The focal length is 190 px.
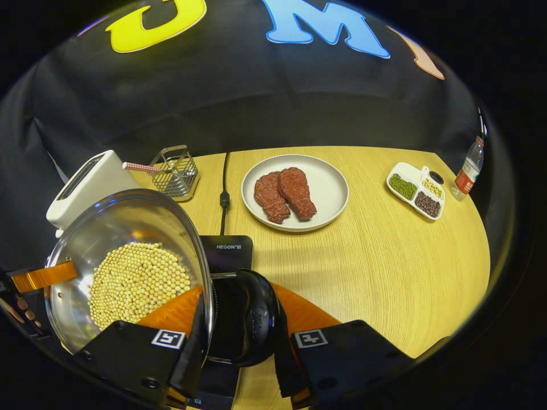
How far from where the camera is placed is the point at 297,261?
27.6 centimetres

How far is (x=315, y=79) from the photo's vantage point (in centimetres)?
35.8

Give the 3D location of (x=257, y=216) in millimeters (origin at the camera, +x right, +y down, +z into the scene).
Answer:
(-27, 22, 307)

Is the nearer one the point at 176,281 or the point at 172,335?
the point at 172,335

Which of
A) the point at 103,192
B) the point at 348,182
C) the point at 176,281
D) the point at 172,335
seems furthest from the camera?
the point at 348,182

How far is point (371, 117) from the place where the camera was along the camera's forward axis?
42.9cm

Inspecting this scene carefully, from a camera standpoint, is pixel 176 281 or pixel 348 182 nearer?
pixel 176 281

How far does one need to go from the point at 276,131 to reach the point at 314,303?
0.467 m

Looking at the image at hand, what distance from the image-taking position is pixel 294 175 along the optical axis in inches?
14.77

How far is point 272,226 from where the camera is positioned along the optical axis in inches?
12.08

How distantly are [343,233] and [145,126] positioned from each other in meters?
0.625

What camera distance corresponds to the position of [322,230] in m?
0.313

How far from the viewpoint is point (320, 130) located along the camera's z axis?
18.67 inches

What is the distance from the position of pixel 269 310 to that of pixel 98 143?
713 millimetres

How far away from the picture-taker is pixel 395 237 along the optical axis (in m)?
0.283

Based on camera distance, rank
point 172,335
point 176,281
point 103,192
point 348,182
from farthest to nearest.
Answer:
point 348,182, point 103,192, point 176,281, point 172,335

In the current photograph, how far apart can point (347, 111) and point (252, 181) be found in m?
0.359

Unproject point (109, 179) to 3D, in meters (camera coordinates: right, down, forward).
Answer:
(-0.335, -0.067, 0.265)

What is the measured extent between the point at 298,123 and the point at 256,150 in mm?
150

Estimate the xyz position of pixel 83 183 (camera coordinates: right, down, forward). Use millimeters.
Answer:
(-339, -51, 194)

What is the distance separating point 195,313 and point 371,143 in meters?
0.618

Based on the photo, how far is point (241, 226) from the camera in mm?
327
